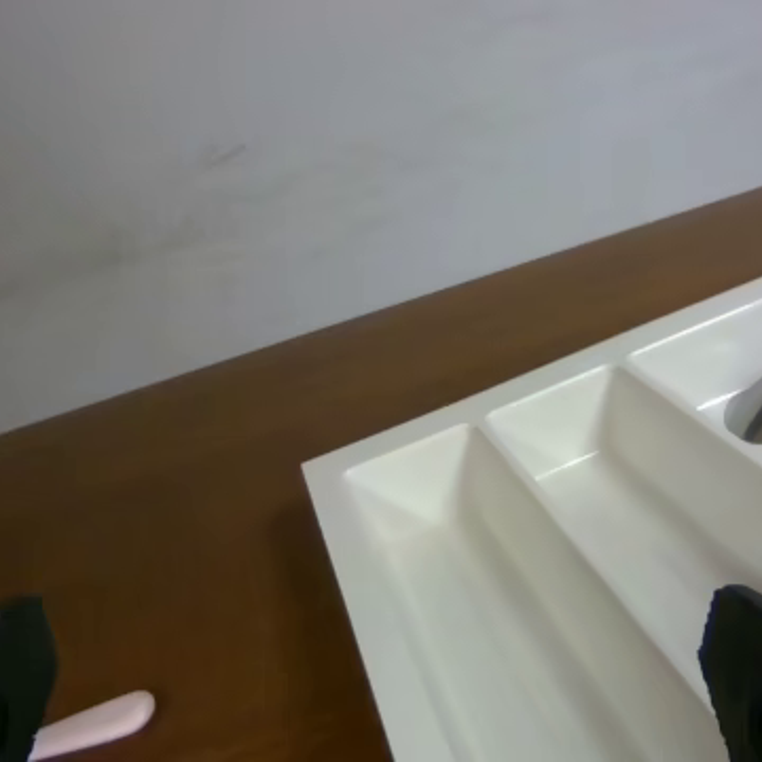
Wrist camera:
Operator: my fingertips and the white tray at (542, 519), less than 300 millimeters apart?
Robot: Yes.
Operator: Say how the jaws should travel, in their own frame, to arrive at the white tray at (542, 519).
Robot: Right 68 millimeters / down 108 millimeters / forward 166 millimeters.
